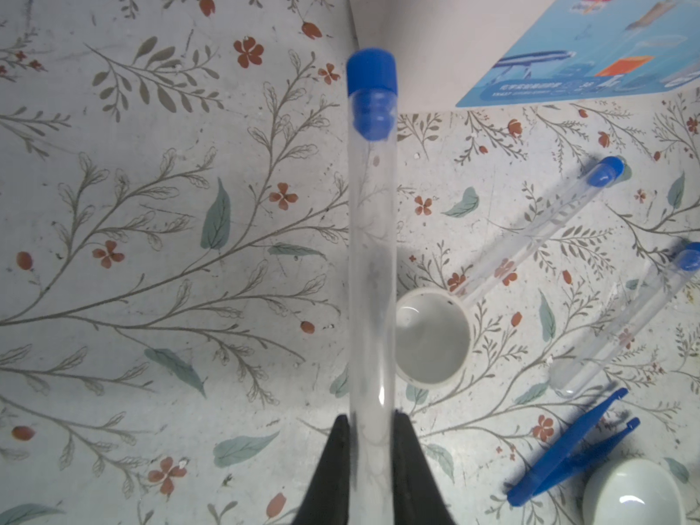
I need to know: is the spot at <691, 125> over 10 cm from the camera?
Yes

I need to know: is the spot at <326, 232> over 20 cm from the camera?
No

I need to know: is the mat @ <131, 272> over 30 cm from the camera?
No

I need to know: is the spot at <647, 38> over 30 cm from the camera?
No

